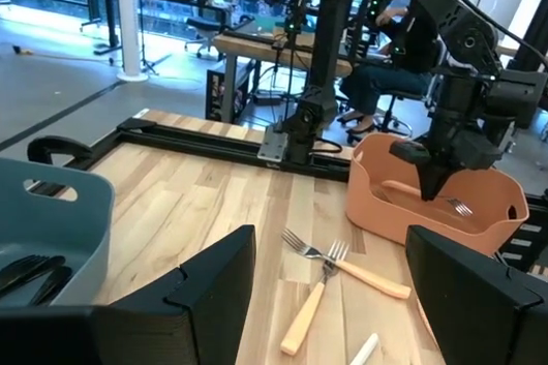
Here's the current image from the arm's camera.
shift to point the gripper at the silver fork at (397,291): right by 12.0 cm and down by 23.9 cm
distance from camera to the silver fork at (397,291): 45.5 cm
